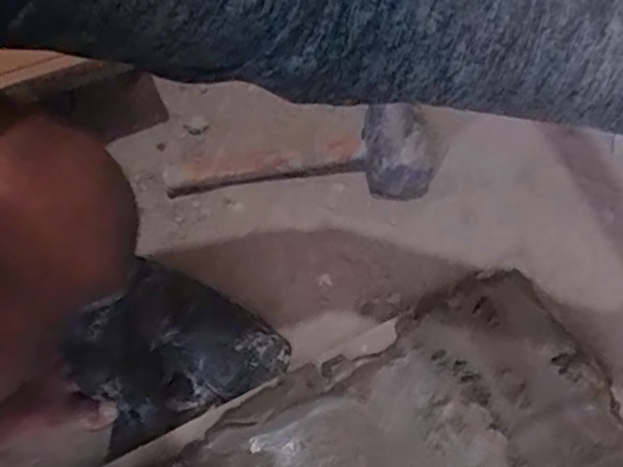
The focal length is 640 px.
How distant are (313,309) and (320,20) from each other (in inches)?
15.73

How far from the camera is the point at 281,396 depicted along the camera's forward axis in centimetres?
58.5

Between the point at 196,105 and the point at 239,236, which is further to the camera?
the point at 196,105

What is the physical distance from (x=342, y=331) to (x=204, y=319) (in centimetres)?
14.0

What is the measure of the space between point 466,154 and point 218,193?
287 millimetres

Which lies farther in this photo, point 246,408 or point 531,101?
point 246,408

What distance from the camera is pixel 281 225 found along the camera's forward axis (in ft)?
2.299

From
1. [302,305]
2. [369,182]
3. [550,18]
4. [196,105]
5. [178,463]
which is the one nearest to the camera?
[550,18]

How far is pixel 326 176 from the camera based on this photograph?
722mm

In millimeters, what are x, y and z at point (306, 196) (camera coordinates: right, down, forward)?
(-6, -42, 709)

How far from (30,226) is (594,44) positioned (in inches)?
10.39

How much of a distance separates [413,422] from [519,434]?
9.3 centimetres

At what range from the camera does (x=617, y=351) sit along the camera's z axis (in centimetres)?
62.5

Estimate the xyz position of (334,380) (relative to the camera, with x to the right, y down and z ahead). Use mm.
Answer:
(22, 137, 597)

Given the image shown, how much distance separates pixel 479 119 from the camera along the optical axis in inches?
29.14

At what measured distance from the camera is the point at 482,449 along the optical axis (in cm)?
56.4

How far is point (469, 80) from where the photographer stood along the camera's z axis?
1.029 feet

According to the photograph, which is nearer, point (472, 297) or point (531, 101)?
point (531, 101)

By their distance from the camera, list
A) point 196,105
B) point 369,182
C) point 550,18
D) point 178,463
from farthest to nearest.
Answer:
point 196,105, point 369,182, point 178,463, point 550,18

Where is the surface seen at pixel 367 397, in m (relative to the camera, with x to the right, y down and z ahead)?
(0.052, 0.151, 0.587)

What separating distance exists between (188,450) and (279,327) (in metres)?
0.146

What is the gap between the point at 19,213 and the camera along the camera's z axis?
0.890 ft

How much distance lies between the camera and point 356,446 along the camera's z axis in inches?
22.40
